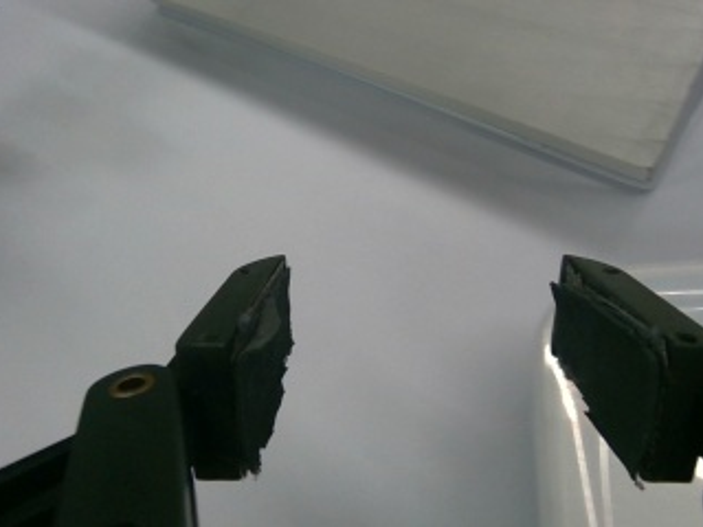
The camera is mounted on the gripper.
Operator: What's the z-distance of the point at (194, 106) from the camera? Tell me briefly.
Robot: The depth is 32.9 cm.
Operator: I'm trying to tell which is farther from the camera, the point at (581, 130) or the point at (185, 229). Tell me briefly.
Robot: The point at (185, 229), I'd say.
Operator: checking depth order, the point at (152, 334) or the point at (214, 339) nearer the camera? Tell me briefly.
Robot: I'd say the point at (214, 339).
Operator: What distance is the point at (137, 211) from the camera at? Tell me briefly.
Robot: It's about 29.9 cm away.
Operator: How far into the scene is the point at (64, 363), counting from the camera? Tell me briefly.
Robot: The point at (64, 363) sits about 26.2 cm away.
